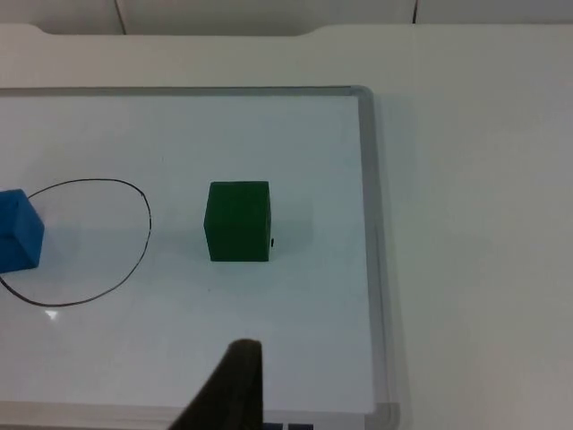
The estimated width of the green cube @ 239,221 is 0.052 m.
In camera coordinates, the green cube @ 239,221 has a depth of 0.421 m.
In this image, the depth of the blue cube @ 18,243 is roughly 0.433 m.
